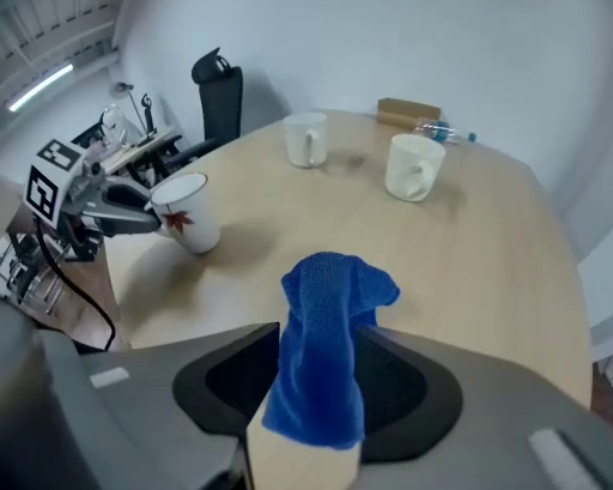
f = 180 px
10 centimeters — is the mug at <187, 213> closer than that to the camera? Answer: Nope.
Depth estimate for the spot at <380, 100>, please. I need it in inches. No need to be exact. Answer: 21 inches.
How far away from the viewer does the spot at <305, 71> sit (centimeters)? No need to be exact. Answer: 67 centimeters.
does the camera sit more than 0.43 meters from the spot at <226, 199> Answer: Nope.
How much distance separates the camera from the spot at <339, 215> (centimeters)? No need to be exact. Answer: 27 centimeters.
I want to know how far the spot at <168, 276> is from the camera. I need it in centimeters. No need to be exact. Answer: 23 centimeters.
